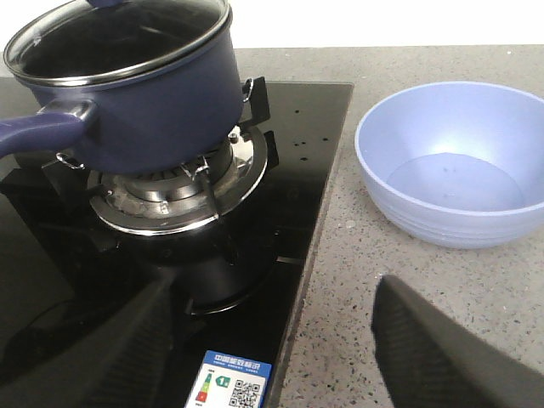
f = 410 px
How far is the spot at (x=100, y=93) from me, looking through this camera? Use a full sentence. Relative to the camera, the spot at (x=100, y=93) sits at a depth of 27.5 cm.
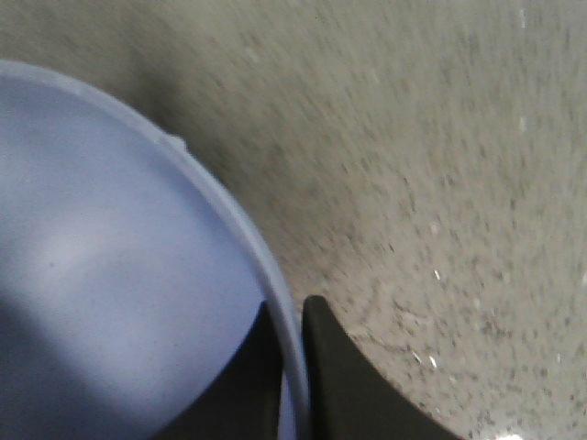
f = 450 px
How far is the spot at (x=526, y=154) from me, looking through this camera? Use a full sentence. Relative to the camera, the spot at (x=526, y=154) sits at a depth of 21.7 cm.
